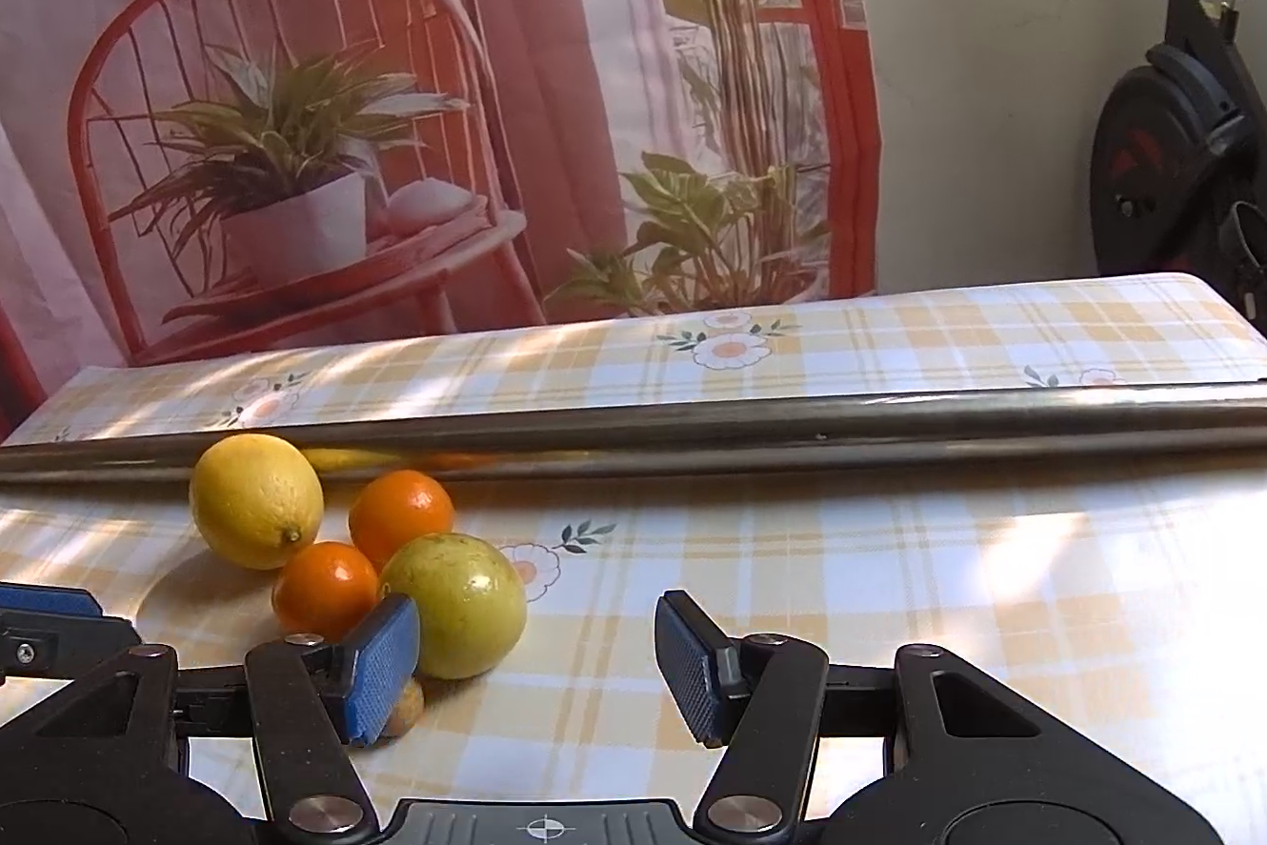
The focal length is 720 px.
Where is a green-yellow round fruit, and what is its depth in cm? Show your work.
Pixel: (466, 588)
Edge pixels: (425, 536), (491, 668)
Size in pixels = sqrt((491 - 425)**2 + (668 - 536)**2) = 148 px
Physical size ~ 4.6 cm
Depth = focal length * physical size / size in pixels = 720 * 4.6 / 148 = 22.4 cm
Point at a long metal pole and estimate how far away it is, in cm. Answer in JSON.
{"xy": [884, 429], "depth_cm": 23.8}
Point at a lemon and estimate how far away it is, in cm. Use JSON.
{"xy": [254, 497], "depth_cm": 26.1}
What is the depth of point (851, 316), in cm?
35.0
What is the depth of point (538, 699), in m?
0.211
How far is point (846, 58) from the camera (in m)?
0.723
